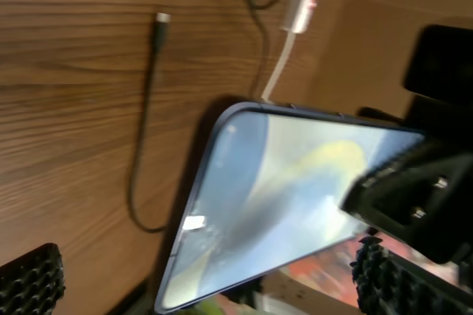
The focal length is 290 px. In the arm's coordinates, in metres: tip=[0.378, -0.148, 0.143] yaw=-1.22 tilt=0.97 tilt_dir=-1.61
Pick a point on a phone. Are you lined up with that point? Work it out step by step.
Phone: pixel (258, 217)
Where the gripper would land if lowered straight down: (197, 258)
Error right in the image ≈ 0.023 m
Error up in the image ≈ 0.007 m
Image right, in the arm's axes = (cos(yaw), sin(yaw)) = (cos(-1.22), sin(-1.22)) = (0.344, -0.939)
Image up, in the arm's axes = (-sin(yaw), cos(yaw)) = (0.939, 0.344)
Move = error right * image right + error up * image up = 0.023 * (0.344, -0.939) + 0.007 * (0.939, 0.344) = (0.014, -0.019) m
Goal = tip + move = (0.378, -0.148) + (0.014, -0.019) = (0.392, -0.167) m
Length of the move = sqrt(0.014^2 + (-0.019)^2) = 0.024 m
Lined up (within 0.02 m)? 0.024 >= 0.02, so no
